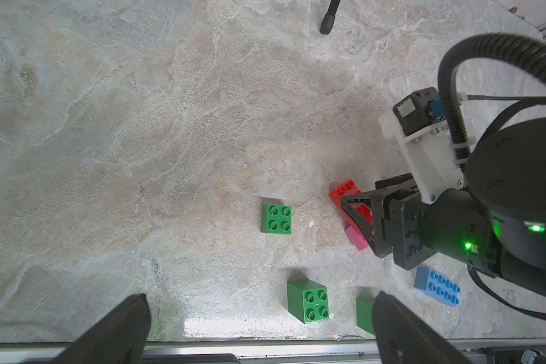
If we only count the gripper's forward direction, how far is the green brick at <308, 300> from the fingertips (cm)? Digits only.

11.3

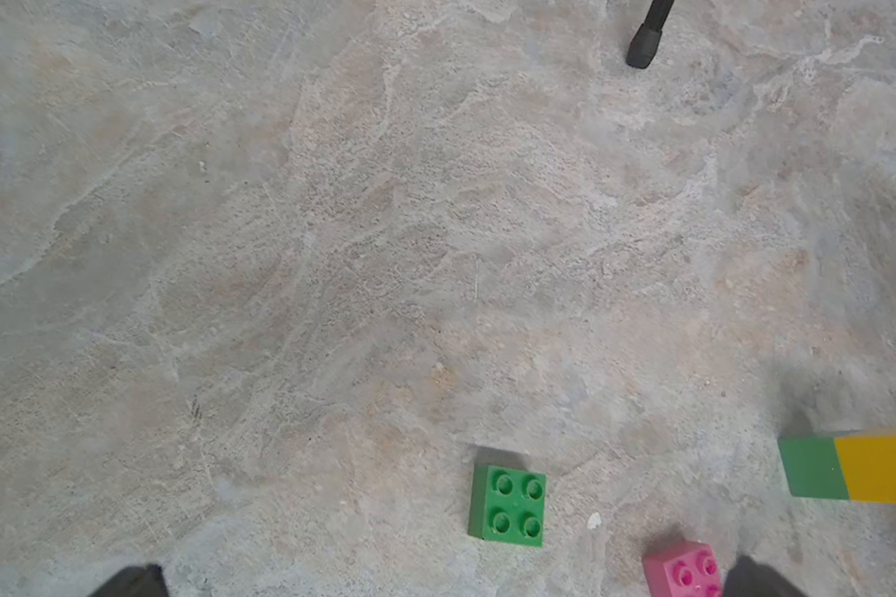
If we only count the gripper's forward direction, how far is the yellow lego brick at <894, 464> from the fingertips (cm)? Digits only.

16.9

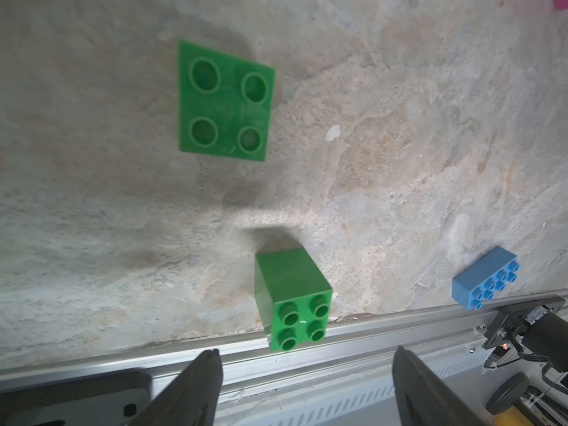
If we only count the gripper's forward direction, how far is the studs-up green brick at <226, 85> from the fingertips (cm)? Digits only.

3.2

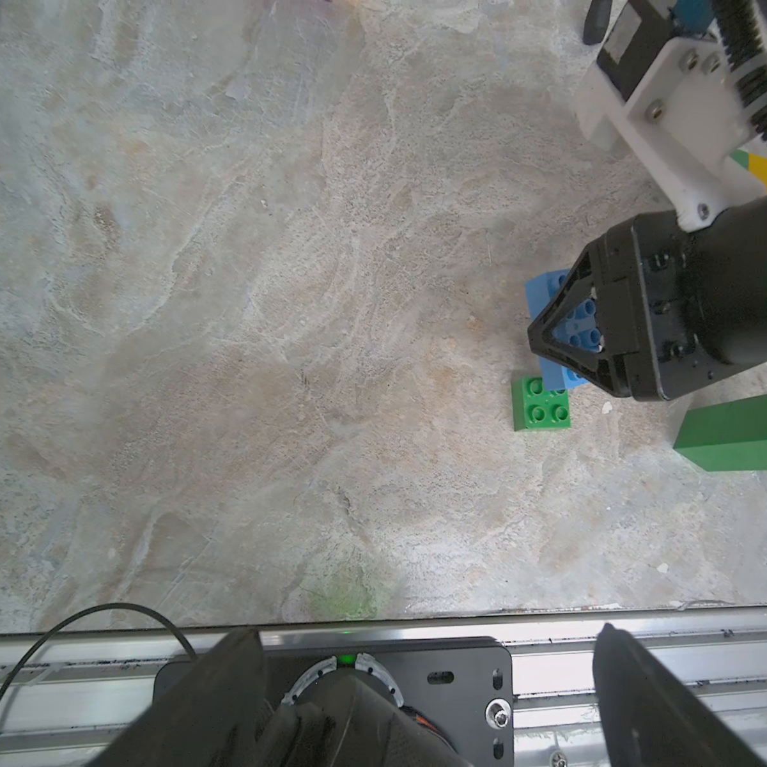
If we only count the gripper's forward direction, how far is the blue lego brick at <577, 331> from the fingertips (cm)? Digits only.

17.7

